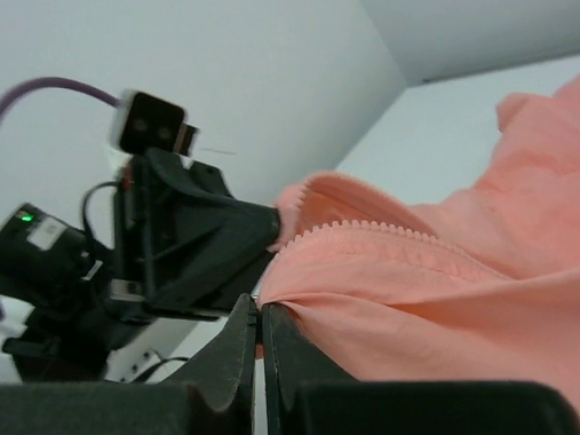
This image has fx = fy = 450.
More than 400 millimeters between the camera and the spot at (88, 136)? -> Yes.
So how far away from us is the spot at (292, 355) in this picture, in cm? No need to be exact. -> 9 centimeters.
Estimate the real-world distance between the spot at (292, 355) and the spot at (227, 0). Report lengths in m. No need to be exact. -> 0.82 meters.
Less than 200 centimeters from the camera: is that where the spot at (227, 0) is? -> Yes.
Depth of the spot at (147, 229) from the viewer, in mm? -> 249 millimeters.
